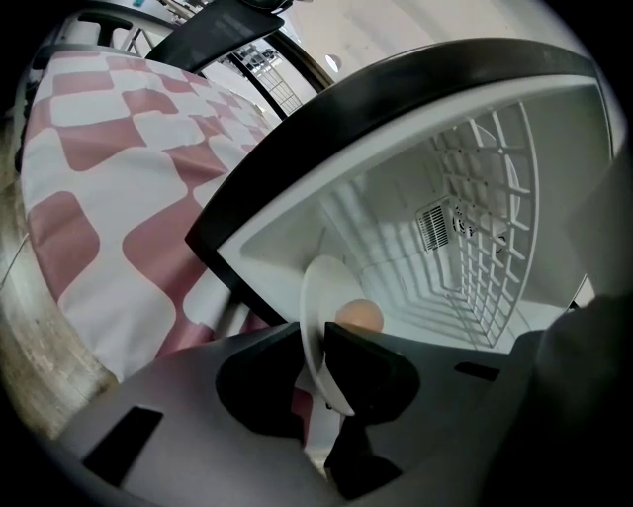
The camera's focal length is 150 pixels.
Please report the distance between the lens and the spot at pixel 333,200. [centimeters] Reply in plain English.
In camera coordinates, the spot at pixel 333,200 has a depth of 24.2 centimeters.

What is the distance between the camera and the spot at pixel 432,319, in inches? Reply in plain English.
From where the picture was taken, the spot at pixel 432,319 is about 10.4 inches away.

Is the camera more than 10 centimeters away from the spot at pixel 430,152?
Yes.

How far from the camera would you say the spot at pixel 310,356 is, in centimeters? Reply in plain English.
In this image, the depth of the spot at pixel 310,356 is roughly 9.1 centimeters.

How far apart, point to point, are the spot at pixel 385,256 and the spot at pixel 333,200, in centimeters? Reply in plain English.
Going straight from the spot at pixel 385,256 to the spot at pixel 333,200 covers 15.3 centimeters.

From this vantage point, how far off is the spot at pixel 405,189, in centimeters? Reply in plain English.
From where the picture was taken, the spot at pixel 405,189 is about 21.5 centimeters away.

